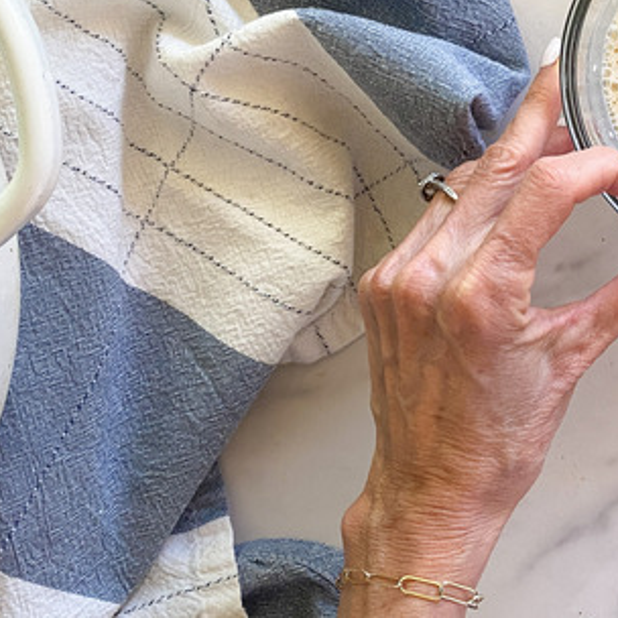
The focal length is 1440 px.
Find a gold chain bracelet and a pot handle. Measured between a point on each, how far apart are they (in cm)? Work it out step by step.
Gold chain bracelet: pixel (415, 586), depth ≈ 48.6 cm
Pot handle: pixel (7, 23), depth ≈ 39.0 cm
Gap in the image plane ≈ 20.8 cm
Depth gap = 48.6 − 39.0 = 9.6 cm
Distance = √(gap in the image plane² + depth gap²) = √(20.8² + 9.6²) = 22.9 cm
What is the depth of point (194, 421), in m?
0.521
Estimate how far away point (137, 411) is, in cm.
52.6
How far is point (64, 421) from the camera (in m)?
0.508
